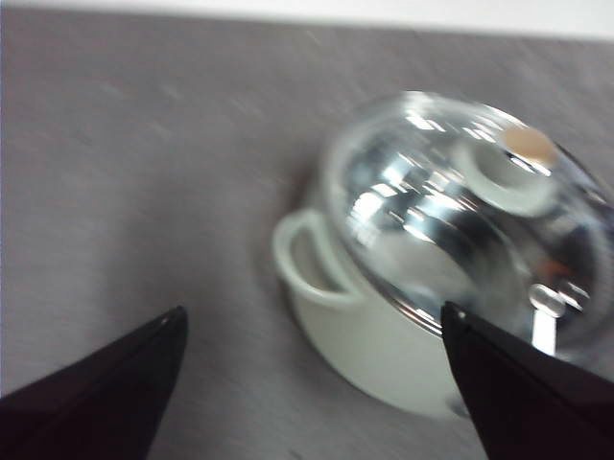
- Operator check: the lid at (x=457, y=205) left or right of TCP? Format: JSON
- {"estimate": "right"}
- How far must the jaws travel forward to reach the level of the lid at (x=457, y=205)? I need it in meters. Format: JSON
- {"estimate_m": 0.293}
